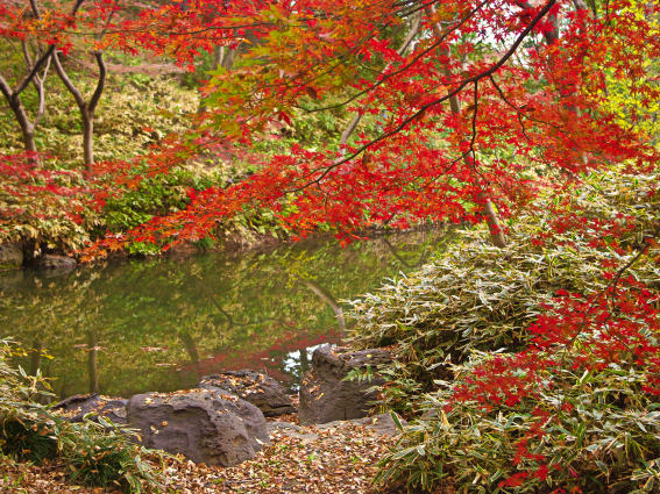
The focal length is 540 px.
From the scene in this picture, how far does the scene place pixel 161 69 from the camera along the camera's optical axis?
13.7 metres

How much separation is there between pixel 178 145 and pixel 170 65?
12.8 meters

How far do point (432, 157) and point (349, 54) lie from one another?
1.79 metres

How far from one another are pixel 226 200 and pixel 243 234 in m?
9.90

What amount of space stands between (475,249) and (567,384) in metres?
2.22

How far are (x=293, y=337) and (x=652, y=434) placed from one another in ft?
15.0

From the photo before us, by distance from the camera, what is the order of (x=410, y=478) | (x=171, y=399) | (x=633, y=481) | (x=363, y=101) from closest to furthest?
(x=633, y=481)
(x=410, y=478)
(x=171, y=399)
(x=363, y=101)

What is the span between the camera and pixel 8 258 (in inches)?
382

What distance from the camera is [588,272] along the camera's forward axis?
399 cm

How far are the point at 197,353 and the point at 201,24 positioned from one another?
3.35 metres

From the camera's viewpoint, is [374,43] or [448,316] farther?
[448,316]

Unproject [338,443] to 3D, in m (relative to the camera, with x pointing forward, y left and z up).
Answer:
(3.36, -0.05, -1.21)

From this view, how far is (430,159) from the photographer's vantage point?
12.2 feet

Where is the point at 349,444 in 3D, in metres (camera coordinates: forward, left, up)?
(3.32, -0.12, -1.21)

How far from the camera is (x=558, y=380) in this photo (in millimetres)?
2918

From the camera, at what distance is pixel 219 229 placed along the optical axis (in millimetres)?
12745

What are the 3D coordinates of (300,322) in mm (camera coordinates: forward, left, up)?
(7106, 379, -987)

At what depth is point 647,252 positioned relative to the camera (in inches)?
134

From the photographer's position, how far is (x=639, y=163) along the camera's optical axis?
2350 mm

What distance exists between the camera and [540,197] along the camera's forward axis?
5674 millimetres

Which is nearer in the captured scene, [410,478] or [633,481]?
[633,481]

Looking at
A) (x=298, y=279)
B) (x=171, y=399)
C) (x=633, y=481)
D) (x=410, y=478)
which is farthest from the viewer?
(x=298, y=279)

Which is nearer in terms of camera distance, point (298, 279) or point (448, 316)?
point (448, 316)
